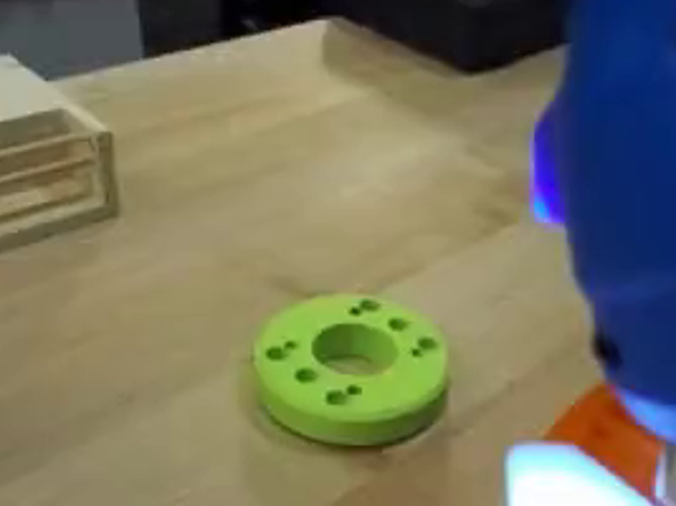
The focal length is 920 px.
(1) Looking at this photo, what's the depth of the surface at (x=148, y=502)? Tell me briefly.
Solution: 36.2cm, roughly.
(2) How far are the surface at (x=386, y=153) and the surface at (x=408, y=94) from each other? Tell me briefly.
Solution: Looks like 10.0cm.
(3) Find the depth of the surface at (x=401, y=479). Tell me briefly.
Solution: Looks like 37.7cm.
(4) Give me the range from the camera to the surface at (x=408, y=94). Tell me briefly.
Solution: About 70.8cm from the camera.
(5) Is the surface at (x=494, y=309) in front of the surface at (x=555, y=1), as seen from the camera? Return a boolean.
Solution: true
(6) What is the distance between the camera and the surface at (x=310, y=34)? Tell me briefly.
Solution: Estimated at 79.5cm.
